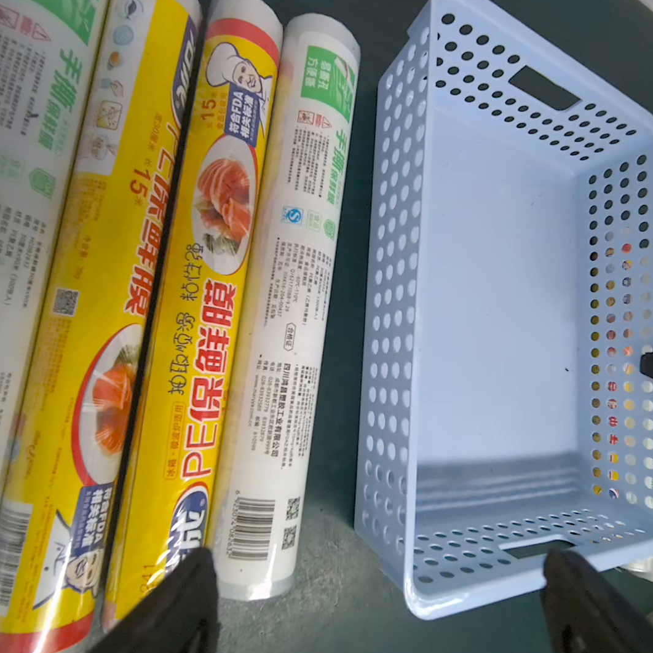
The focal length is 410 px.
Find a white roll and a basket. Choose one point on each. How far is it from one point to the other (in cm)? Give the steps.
White roll: pixel (292, 263), depth ≈ 21.8 cm
Basket: pixel (513, 457), depth ≈ 35.7 cm
Difference across the image ≈ 20.7 cm
Depth difference = 35.7 − 21.8 = 13.9 cm
Straight-line distance = √(difference across the image² + depth difference²) = √(20.7² + 13.9²) = 24.9 cm
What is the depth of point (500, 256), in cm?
36.0
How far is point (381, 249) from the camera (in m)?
0.271
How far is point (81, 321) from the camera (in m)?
0.172
